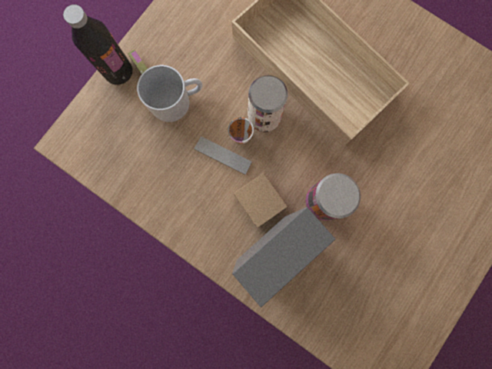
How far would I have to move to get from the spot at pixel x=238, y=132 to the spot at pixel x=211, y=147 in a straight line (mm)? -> 61
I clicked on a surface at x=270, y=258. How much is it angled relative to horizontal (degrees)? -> 0
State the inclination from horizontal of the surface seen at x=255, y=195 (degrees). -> 0
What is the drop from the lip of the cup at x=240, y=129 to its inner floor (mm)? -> 43
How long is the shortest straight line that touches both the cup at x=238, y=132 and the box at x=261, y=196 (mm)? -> 66
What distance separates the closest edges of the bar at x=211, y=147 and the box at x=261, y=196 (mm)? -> 19
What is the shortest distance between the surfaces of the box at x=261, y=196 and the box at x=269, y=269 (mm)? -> 13
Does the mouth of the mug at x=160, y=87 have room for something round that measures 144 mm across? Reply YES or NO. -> NO.
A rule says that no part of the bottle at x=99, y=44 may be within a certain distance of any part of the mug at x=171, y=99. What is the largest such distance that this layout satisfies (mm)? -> 54
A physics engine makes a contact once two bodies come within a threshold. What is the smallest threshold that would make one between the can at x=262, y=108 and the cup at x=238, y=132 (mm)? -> 5
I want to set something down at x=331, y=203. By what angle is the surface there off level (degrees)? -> 0
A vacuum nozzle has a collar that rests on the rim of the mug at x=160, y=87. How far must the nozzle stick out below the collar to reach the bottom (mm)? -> 74
